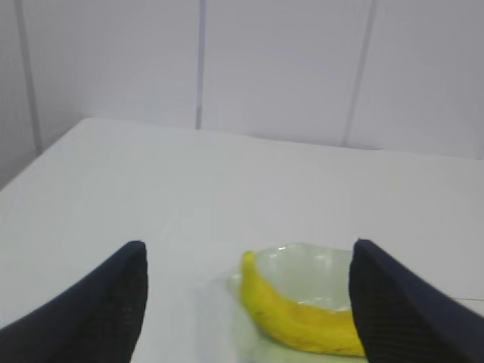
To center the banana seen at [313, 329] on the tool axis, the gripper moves 6.3 cm to the right and 19.2 cm down.
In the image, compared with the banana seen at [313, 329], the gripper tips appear higher.
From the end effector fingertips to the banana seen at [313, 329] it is 26.6 cm.
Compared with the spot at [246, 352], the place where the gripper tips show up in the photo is higher.
